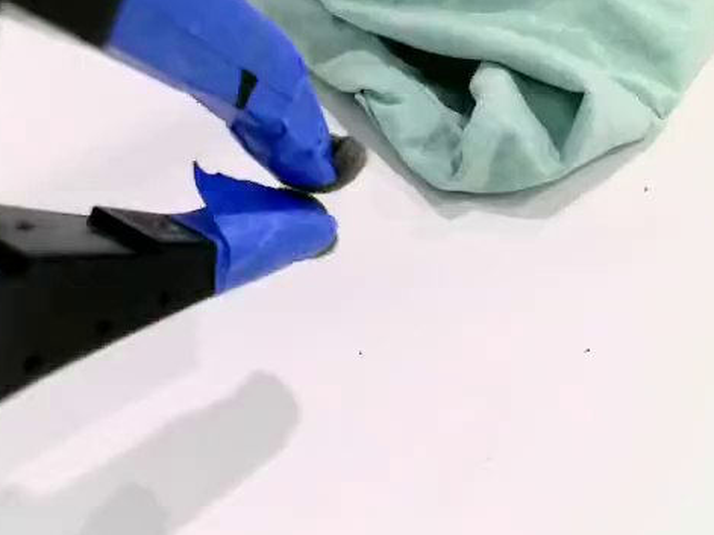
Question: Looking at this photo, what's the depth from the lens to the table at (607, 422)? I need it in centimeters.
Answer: 15.1 centimeters

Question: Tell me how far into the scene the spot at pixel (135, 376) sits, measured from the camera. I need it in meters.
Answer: 0.161 meters

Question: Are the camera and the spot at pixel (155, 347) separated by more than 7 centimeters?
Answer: yes

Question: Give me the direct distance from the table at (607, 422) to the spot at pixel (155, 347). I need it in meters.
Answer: 0.109 meters

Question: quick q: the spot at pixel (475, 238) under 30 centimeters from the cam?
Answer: yes

